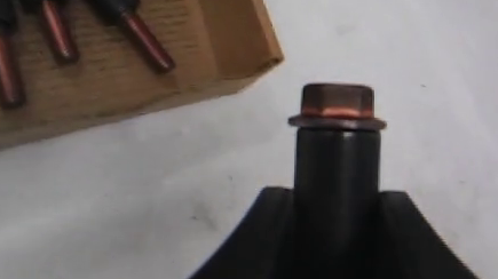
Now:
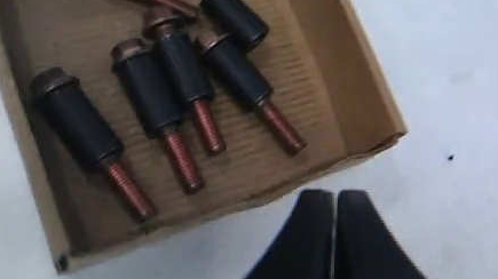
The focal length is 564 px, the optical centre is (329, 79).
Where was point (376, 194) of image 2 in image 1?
[246, 127]
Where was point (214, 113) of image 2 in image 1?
[68, 20]
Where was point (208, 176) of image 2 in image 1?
[53, 87]
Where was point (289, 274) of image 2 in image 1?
on the gripper
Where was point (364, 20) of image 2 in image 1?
out of view
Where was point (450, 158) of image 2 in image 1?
hidden
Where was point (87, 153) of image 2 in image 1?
out of view
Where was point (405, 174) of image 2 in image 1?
[280, 110]
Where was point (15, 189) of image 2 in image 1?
out of view
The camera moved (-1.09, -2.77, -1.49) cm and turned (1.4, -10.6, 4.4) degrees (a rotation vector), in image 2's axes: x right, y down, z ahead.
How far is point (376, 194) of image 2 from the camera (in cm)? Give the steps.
In image 1: (246, 127)
Lens distortion: small
Corrected for the turn = (246, 127) rotated by (-1.4, 10.6, -4.4) degrees = (355, 143)
Disparity in y = 143 - 194 = -51 px
Pixels from centre = 143 - 79 = 64 px
Depth = (focal length * move down - pixels from centre * move ahead) / disparity = (564 * (-2.77) - 64 * (-1.49)) / (-51) = (-1562.28 - (-95.36)) / (-51) = -1466.92 / (-51) = 28.8 cm
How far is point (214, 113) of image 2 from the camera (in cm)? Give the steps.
In image 1: (68, 20)
Lens distortion: small
Corrected for the turn = (68, 20) rotated by (-1.4, 10.6, -4.4) degrees = (183, 52)
Disparity in y = 52 - 113 = -61 px
Pixels from centre = 52 - 79 = -27 px
Depth = (focal length * move down - pixels from centre * move ahead) / disparity = (564 * (-2.77) - (-27) * (-1.49)) / (-61) = (-1562.28 - 40.23) / (-61) = -1602.51 / (-61) = 26.3 cm
